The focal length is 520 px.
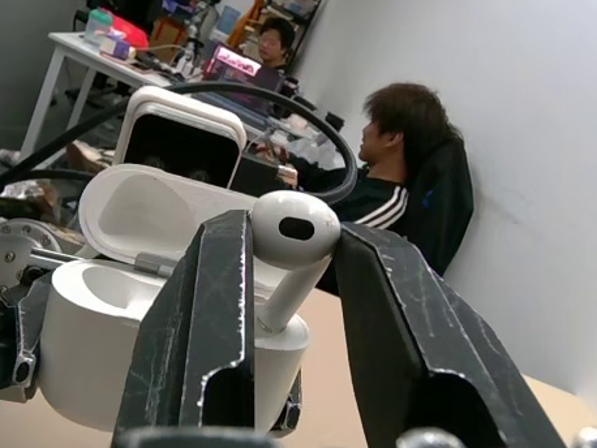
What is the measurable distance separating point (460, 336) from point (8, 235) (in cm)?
23.7

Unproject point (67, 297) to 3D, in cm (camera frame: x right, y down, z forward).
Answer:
(-5.2, 1.7, 11.3)

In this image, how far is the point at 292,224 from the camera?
0.329 feet

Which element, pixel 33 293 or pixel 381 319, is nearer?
pixel 381 319

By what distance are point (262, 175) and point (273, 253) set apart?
112mm

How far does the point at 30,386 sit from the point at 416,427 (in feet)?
0.326

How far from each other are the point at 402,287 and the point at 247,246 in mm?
24

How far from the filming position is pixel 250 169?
0.205 m

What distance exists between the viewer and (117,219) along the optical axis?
0.159m

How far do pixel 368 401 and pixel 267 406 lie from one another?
2.28 inches

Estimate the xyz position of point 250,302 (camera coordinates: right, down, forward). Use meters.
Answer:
(-0.006, 0.010, 0.067)

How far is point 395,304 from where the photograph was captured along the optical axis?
7.0cm

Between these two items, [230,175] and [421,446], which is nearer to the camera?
[421,446]

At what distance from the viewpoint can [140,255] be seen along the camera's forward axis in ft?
0.500

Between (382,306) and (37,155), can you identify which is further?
(37,155)

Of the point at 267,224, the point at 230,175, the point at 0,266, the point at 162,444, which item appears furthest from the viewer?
the point at 0,266

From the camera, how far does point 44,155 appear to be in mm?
232

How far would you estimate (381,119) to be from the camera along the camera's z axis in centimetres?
130.4

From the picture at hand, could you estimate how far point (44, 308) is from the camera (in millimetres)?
132

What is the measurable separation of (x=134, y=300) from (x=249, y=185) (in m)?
0.079

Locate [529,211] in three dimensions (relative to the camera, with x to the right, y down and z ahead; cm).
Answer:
(47.4, -2.7, 109.8)

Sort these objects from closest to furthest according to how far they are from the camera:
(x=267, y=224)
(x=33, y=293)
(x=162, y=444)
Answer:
(x=162, y=444) → (x=267, y=224) → (x=33, y=293)

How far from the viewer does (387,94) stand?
4.325 ft
